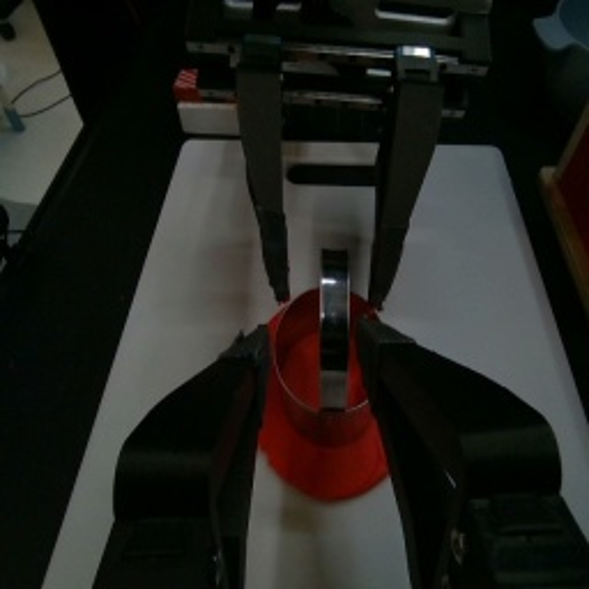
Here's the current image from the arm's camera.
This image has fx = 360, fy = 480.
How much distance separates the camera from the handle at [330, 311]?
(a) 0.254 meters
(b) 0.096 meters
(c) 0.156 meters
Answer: c
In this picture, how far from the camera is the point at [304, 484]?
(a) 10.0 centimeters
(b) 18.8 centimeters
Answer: b
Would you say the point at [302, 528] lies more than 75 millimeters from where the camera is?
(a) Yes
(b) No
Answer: a
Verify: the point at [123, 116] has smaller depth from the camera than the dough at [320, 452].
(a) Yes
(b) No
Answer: b
